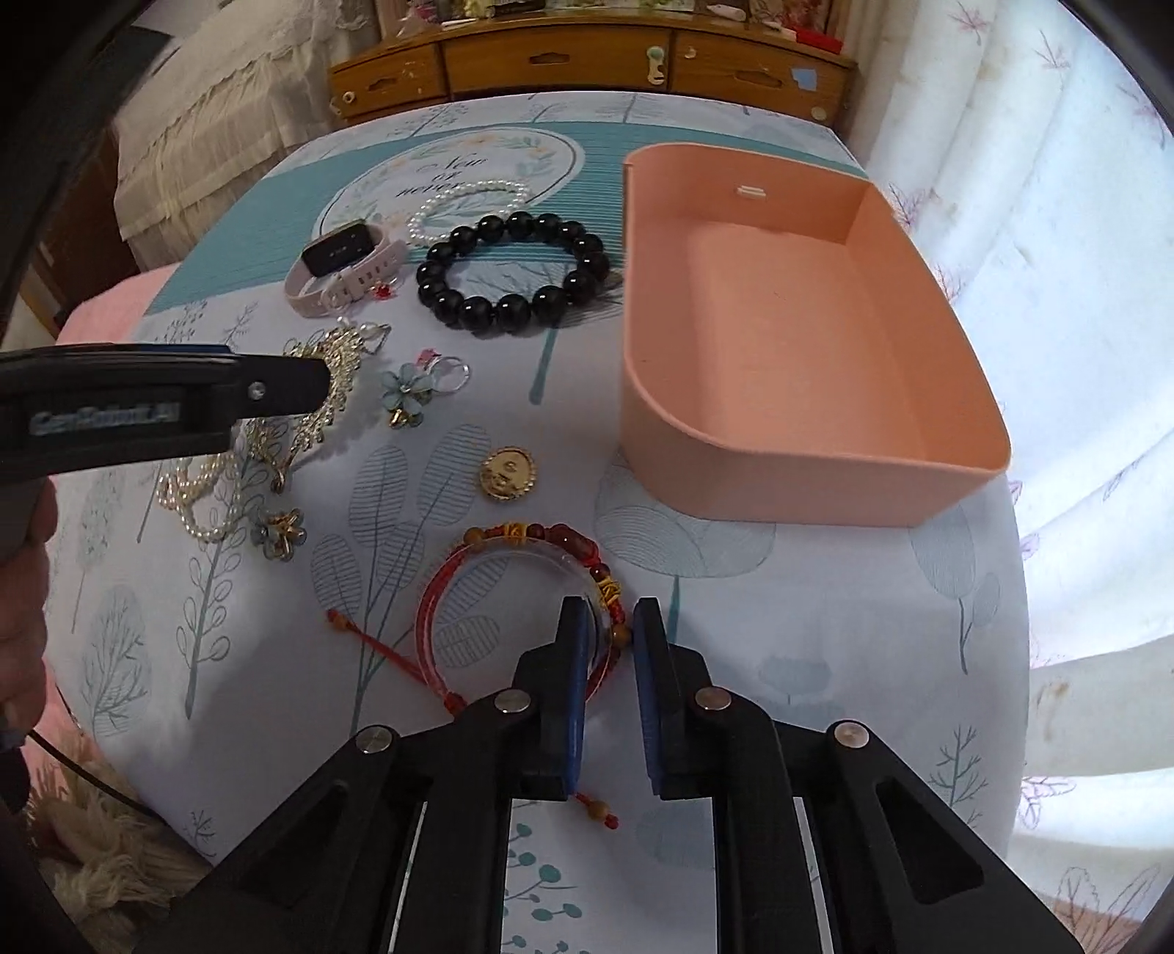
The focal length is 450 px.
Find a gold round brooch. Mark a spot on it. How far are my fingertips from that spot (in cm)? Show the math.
Where the fingertips would meet: pixel (608, 629), depth ≈ 12.9 cm
Gold round brooch: pixel (507, 474), depth ≈ 14.6 cm
Forward = object depth − fingertip depth = 14.6 − 12.9 = 1.7 cm
Right of the fingertips ≈ -3.3 cm
Down from the fingertips ≈ -4.7 cm
Total distance = √(forward² + right² + down²) = √(1.7² + (-3.3)² + (-4.7)²) = 6.0 cm
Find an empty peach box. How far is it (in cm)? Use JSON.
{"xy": [792, 322], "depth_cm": 17.8}
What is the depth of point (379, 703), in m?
0.121
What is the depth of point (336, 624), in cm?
13.0
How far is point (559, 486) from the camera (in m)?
0.149
